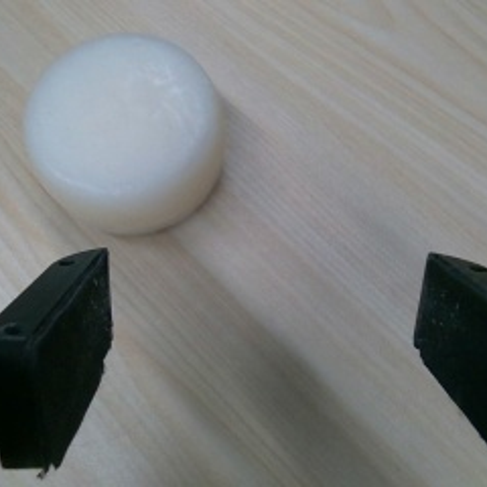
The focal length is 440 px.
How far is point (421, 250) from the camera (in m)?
0.161
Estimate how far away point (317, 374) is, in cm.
15.1
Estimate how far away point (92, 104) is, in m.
0.139
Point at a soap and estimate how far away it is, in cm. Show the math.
Position in the image: (122, 128)
Edge pixels: (56, 61), (199, 204)
Apparent size = √((199 - 56)² + (204 - 61)²) = 202 px
Physical size ≈ 6.7 cm
Distance from the camera = focal length × physical size / apparent size = 440 × 6.7 / 202 = 14.6 cm
